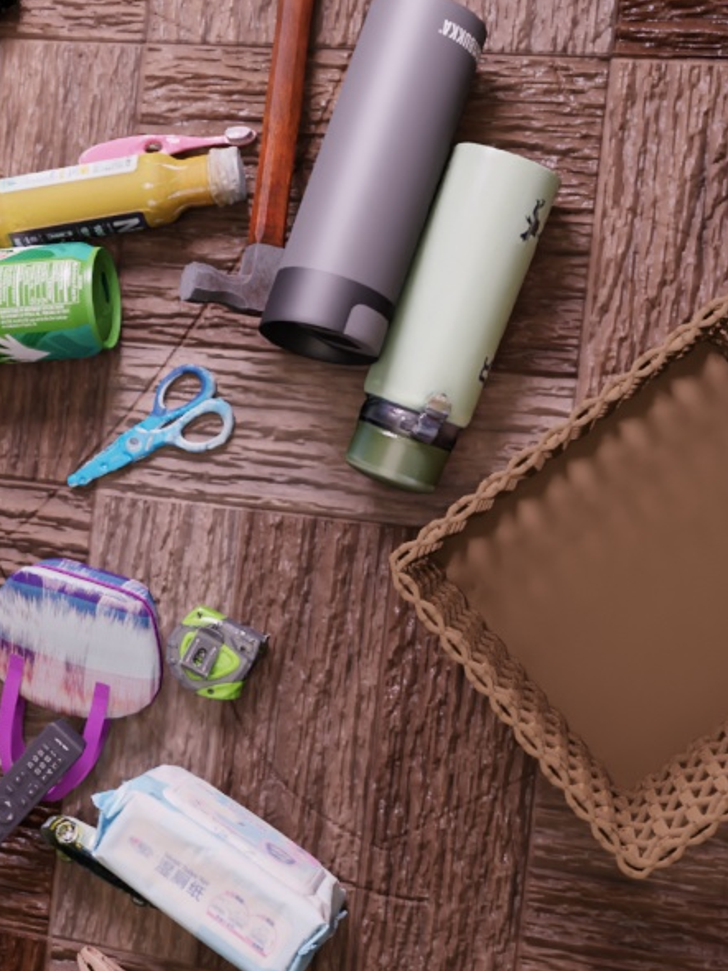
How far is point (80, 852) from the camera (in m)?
1.067
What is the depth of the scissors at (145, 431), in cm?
110.6
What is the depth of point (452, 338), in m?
0.974
